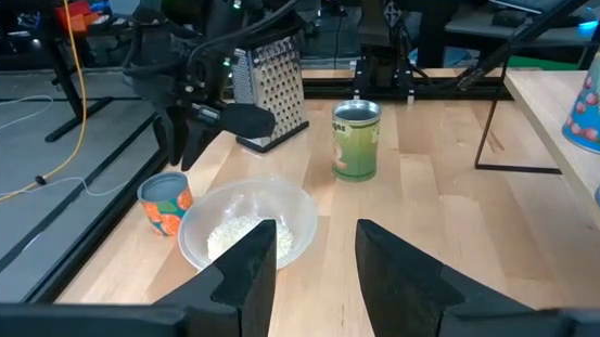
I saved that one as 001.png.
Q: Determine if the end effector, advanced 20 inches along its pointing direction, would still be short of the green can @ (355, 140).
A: No
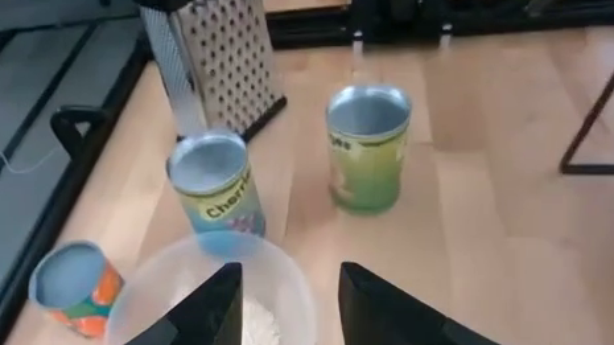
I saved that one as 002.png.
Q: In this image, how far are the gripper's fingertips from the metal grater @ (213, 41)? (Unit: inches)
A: 14
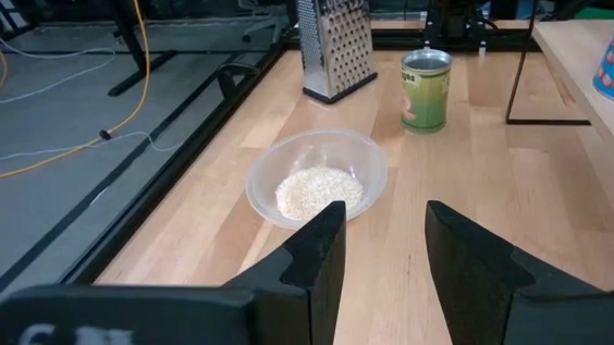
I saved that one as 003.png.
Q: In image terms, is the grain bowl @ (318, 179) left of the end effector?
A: Yes
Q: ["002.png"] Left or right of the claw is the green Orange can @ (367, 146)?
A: right
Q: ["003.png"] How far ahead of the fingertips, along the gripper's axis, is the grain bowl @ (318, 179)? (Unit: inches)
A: 12
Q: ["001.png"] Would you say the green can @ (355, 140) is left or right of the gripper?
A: right
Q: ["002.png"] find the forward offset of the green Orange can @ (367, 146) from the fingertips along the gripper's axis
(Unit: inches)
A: 9
